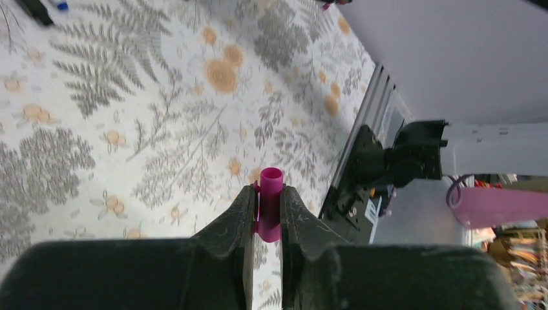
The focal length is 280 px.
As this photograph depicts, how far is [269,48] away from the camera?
427mm

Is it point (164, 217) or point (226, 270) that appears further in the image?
point (164, 217)

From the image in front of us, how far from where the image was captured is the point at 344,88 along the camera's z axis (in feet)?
1.771

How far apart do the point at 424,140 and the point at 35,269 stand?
1.394 ft

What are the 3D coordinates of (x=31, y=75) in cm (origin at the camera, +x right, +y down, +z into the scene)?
(-20.4, -6.8, 22.9)

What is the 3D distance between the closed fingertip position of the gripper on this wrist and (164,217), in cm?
16.9

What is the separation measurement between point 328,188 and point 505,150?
0.757ft

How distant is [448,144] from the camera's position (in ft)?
1.193

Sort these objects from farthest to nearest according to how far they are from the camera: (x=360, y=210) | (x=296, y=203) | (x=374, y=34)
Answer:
(x=374, y=34) > (x=360, y=210) > (x=296, y=203)

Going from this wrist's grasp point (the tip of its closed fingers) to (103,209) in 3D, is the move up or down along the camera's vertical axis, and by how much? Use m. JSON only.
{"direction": "down", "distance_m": 0.027}

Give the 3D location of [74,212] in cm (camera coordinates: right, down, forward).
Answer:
(-16.7, 4.5, 22.8)

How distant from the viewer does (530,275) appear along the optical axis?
2.322m

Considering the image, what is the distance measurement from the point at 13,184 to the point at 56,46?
12.5cm

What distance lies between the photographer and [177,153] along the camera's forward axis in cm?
29.6

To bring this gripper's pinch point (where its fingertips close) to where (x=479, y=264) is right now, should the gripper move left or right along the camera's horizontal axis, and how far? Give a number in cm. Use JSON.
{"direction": "right", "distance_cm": 2.6}

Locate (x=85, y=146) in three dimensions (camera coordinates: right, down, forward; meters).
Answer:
(-0.168, -0.010, 0.243)

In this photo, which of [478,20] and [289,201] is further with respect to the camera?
[478,20]

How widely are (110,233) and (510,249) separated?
3.358 metres

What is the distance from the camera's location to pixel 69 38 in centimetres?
25.4

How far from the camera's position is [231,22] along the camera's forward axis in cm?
38.7

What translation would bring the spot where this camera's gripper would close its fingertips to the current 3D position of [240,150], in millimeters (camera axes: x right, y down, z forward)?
(-41, -28, 201)

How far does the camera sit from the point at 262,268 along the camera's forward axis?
332 millimetres

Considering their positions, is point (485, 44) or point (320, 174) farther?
point (485, 44)

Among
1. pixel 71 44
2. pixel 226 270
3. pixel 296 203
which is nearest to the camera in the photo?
pixel 226 270

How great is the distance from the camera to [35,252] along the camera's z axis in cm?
3.3

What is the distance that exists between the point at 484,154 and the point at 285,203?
0.352 m

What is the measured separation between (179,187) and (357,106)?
398 millimetres
